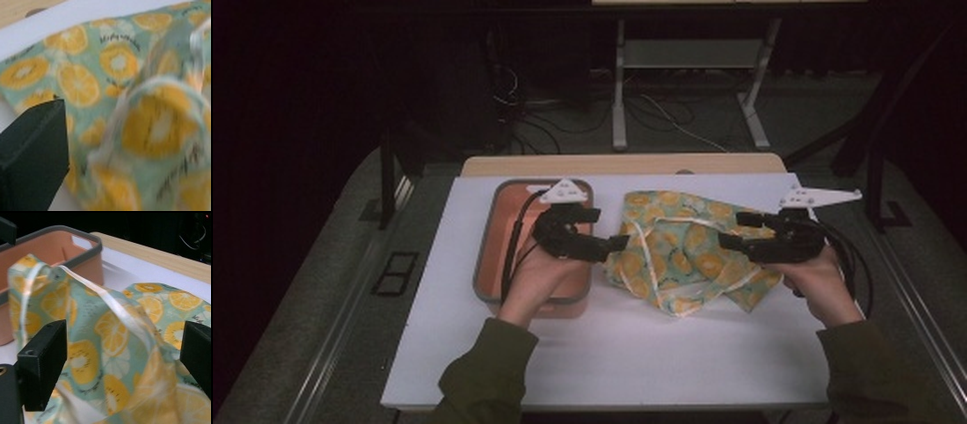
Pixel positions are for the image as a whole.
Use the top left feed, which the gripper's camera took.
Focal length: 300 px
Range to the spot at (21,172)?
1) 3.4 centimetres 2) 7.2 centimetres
2

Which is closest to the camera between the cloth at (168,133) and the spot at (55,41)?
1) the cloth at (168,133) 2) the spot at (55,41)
1

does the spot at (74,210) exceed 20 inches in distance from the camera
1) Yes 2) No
2

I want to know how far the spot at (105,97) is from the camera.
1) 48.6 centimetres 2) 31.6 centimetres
2

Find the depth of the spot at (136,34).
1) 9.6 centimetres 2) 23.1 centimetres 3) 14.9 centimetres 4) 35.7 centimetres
4

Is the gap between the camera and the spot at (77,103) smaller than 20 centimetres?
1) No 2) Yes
1

